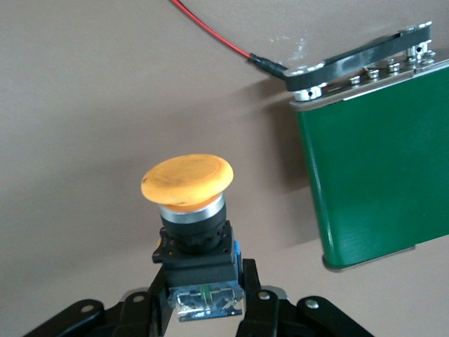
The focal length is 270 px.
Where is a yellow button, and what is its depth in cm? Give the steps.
Position in the image: (187, 180)
Edges: (143, 193), (231, 169)
Apparent size = √((231 − 143)² + (193 − 169)²) = 91 px
Real size ≈ 3.7 cm
Distance = focal length × real size / apparent size = 270 × 3.7 / 91 = 11.0 cm
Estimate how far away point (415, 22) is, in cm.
23.5
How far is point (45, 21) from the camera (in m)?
0.20
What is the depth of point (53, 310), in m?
0.31
